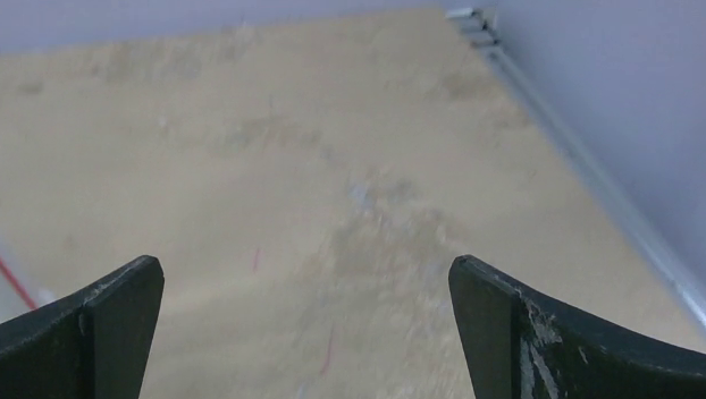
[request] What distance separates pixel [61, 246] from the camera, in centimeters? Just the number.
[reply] 29.4
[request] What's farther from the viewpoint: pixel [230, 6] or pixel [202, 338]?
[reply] pixel [230, 6]
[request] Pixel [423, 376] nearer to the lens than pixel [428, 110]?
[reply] yes
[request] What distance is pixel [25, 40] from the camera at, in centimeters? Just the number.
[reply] 44.8
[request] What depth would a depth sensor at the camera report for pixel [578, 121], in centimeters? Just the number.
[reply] 43.9
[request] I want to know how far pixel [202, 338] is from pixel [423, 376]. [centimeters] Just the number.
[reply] 11.8
